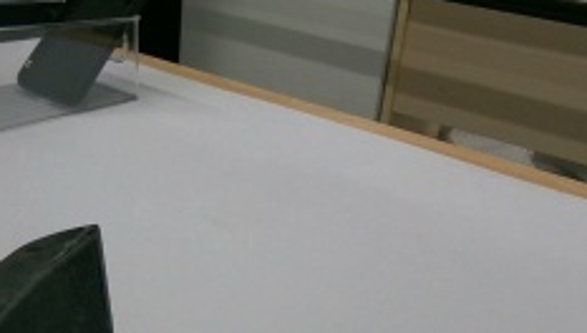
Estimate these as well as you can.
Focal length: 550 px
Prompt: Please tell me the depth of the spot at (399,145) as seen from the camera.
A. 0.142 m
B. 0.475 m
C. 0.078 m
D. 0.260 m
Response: B. 0.475 m

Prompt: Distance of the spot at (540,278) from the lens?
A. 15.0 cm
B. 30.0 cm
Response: B. 30.0 cm

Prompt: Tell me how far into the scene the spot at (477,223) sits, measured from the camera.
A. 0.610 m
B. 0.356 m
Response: B. 0.356 m

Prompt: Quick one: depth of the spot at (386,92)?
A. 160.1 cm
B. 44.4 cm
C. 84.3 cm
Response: A. 160.1 cm

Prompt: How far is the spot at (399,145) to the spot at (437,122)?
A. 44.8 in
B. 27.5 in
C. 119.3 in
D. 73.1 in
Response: A. 44.8 in

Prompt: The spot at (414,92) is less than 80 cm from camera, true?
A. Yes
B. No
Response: B. No

